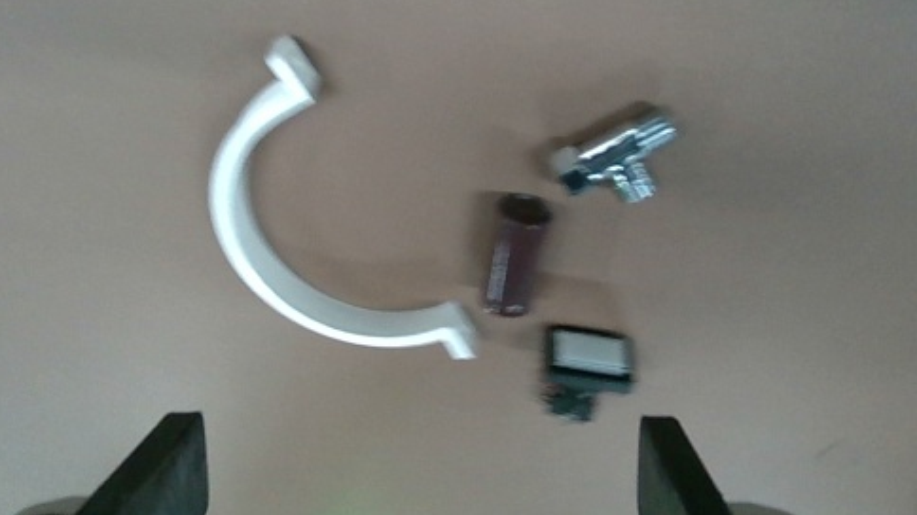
Pointing the fingers straight at the curved white clip calls for a shift of 7.8 cm to the left and 8.3 cm up.
Along where the gripper points, the separation between its tips and the curved white clip is 19.4 cm.
